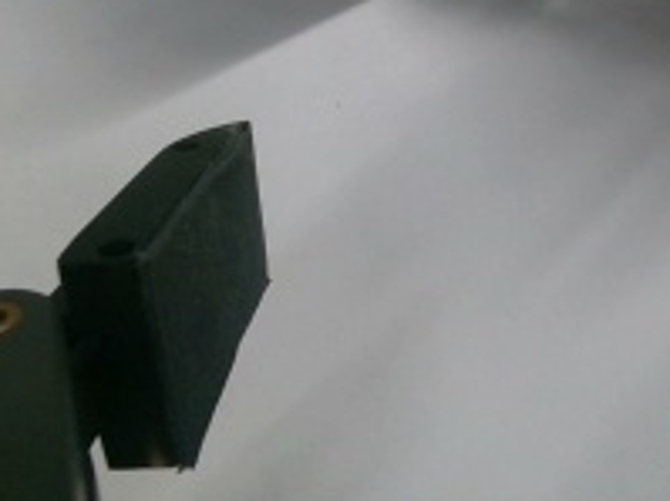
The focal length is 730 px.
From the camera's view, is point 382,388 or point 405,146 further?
point 405,146

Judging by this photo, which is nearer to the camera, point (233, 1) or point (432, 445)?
point (432, 445)

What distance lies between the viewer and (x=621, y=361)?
188 mm

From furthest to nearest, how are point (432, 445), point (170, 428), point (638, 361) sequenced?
point (638, 361) > point (432, 445) > point (170, 428)

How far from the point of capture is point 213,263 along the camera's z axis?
3.67 inches

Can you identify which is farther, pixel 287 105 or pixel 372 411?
pixel 287 105

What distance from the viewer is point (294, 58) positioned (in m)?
0.214

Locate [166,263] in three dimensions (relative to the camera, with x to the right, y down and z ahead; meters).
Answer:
(-0.017, 0.001, 0.080)

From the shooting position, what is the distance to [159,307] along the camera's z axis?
0.260 feet

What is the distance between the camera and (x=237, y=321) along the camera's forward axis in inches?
3.99

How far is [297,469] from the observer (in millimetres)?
161

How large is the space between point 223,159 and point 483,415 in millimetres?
105

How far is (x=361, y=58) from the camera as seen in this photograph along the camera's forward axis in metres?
0.220

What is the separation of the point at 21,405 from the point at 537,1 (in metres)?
0.231

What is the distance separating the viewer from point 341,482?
0.161 m

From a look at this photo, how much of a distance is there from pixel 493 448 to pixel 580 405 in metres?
0.027

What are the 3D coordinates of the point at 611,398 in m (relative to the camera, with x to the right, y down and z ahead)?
(0.071, 0.038, 0.182)

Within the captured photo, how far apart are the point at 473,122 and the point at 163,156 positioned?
137mm

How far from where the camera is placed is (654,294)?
20.0 cm

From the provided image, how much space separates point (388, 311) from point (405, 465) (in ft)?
0.121

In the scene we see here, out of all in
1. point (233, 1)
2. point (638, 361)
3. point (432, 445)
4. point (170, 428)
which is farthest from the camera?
point (233, 1)

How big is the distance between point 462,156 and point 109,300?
0.148m

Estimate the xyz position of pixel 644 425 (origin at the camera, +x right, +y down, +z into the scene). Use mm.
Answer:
(79, 45, 180)
